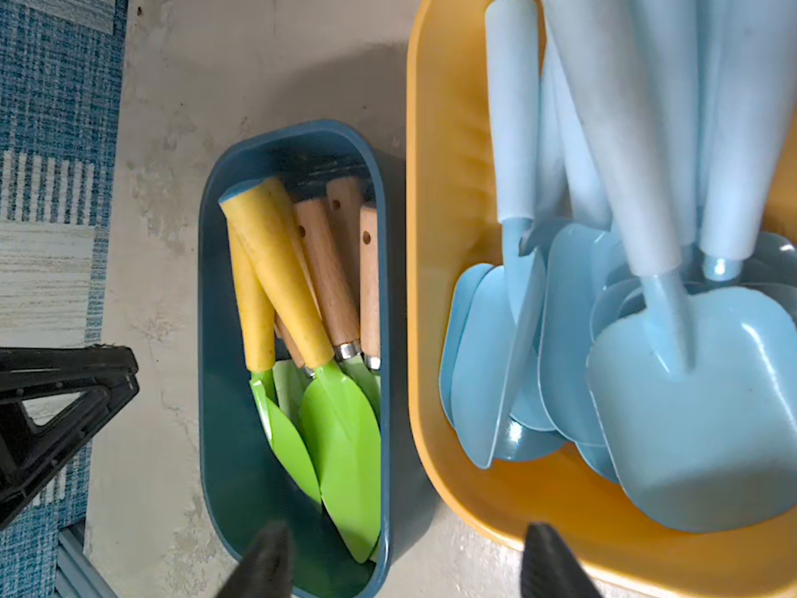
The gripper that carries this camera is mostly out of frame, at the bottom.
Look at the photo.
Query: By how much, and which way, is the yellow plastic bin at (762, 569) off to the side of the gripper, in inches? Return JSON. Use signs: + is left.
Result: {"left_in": -4.6}
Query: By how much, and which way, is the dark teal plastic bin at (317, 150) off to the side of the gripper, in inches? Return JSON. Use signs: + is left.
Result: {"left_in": 2.2}
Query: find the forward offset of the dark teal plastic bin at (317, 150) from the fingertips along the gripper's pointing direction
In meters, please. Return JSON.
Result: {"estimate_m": 0.251}
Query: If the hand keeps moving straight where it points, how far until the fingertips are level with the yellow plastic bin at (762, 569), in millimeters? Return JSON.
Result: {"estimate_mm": 53}
